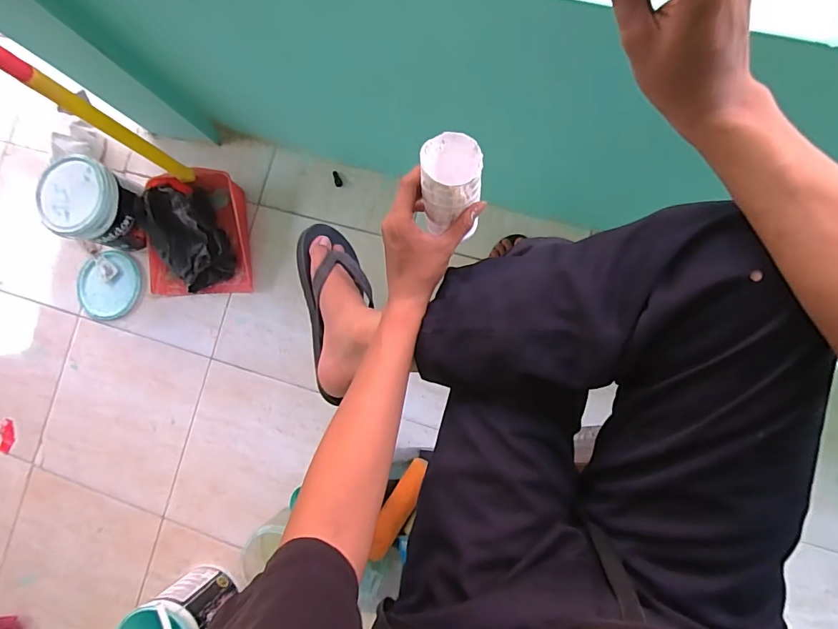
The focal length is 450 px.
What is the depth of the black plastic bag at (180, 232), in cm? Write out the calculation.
Opposite edges: (162, 184), (208, 289)
Actual size ≈ 28.2 cm
Size in the image = √((208 − 162)² + (289 − 184)²) = 115 px
Distance from the camera = focal length × actual size / size in the image = 450 × 28.2 / 115 = 110.3 cm
